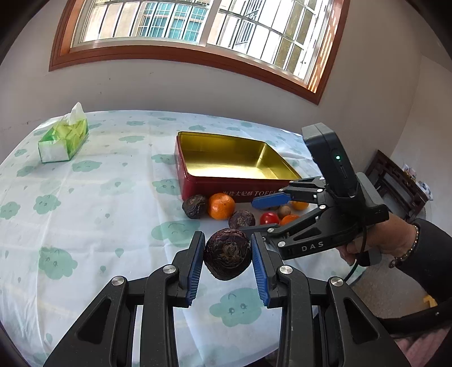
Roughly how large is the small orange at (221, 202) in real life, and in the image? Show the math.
Real size ≈ 4.0 cm
Opposite edges: (219, 219), (223, 192)
Apparent size = √((223 - 219)² + (219 - 192)²) = 27 px
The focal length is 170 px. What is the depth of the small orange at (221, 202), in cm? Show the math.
Distance = focal length × real size / apparent size = 170 × 4.0 / 27 = 25.2 cm
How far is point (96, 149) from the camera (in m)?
0.307
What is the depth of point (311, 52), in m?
0.758
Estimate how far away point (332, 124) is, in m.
1.066
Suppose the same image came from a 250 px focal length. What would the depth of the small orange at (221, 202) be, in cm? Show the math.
Distance = focal length × real size / apparent size = 250 × 4.0 / 27 = 37.0 cm
